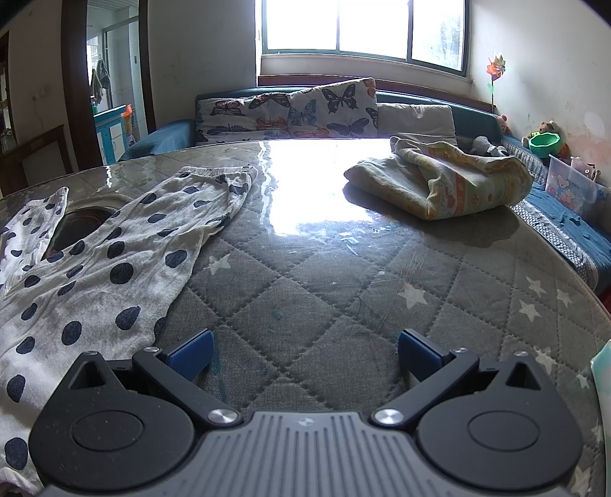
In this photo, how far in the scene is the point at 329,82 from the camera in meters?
1.815

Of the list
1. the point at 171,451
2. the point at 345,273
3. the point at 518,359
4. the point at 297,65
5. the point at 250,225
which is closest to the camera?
the point at 171,451

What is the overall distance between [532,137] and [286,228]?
84.14 inches

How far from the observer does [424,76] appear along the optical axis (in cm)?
205.0

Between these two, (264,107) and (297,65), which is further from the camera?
(297,65)

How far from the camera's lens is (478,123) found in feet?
5.414

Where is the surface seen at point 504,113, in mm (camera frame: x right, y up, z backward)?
(1659, 1290, -1699)

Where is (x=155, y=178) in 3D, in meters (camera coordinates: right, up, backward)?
(-0.229, 0.132, -0.369)

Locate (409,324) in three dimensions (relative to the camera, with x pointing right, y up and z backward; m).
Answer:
(0.063, -0.035, -0.164)

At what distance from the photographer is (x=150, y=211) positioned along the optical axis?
10.64 inches

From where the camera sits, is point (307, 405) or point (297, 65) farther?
point (297, 65)

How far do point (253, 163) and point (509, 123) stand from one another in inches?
94.31

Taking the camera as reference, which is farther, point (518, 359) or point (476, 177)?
point (476, 177)

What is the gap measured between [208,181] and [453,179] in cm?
28.0

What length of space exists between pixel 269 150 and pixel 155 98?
71.71 inches

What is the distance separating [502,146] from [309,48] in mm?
1841

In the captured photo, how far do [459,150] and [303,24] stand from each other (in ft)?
8.365

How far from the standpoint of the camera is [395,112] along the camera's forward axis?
61.87 inches

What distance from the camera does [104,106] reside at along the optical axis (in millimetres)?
2571

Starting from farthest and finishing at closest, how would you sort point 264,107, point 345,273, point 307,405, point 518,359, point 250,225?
point 264,107
point 250,225
point 345,273
point 307,405
point 518,359

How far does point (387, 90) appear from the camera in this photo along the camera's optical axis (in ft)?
6.201

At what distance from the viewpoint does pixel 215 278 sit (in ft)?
0.644

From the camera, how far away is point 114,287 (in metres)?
0.173
